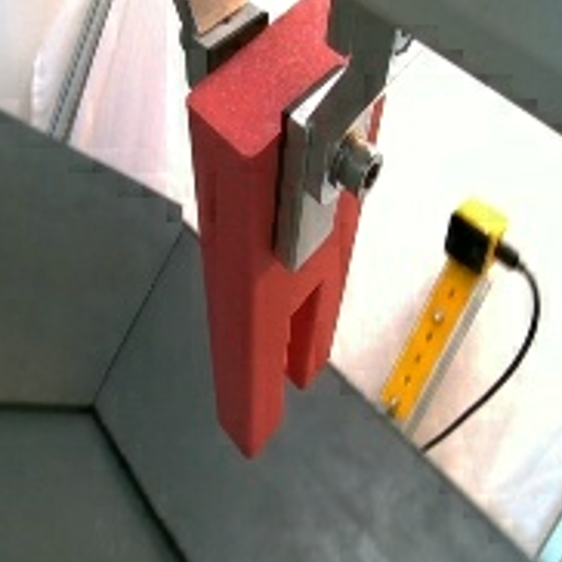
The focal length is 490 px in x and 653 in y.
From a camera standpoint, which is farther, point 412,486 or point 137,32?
point 137,32

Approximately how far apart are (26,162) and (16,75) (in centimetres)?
56.7

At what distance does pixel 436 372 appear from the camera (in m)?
0.510

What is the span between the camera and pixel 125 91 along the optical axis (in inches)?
33.26

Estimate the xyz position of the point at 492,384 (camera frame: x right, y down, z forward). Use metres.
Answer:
(0.210, 0.078, 0.503)

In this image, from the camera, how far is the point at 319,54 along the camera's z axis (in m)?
0.133

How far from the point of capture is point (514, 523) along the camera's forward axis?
1.551 feet

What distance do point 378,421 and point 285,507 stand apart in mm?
109

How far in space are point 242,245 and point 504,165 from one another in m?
0.460

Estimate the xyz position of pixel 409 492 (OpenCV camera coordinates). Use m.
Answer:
(0.108, 0.135, 0.419)

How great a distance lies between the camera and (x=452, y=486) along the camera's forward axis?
0.425m

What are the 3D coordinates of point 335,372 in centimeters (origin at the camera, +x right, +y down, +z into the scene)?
(5.3, 6.9, 49.3)

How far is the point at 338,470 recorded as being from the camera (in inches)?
16.95

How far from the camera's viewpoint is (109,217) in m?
0.521

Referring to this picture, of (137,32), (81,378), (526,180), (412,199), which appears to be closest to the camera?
(81,378)

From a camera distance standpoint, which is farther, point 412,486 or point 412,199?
point 412,199

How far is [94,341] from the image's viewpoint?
0.481m

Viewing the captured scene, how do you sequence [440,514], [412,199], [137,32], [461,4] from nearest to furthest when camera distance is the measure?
[461,4] < [440,514] < [412,199] < [137,32]

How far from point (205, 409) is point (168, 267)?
0.555 ft

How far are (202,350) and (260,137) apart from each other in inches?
15.93

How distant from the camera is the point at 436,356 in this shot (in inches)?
19.81

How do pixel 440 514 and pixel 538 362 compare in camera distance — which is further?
pixel 538 362

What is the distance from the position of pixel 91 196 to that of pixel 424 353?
1.216ft
